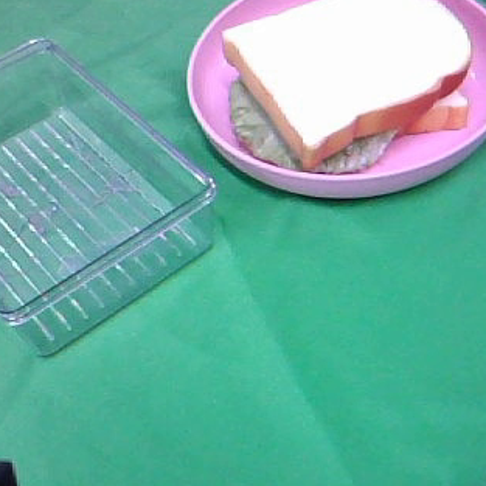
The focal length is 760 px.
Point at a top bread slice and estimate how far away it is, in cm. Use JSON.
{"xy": [342, 67], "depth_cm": 47.8}
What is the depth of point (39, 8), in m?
0.61
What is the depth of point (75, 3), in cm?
60.7
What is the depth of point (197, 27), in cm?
57.7
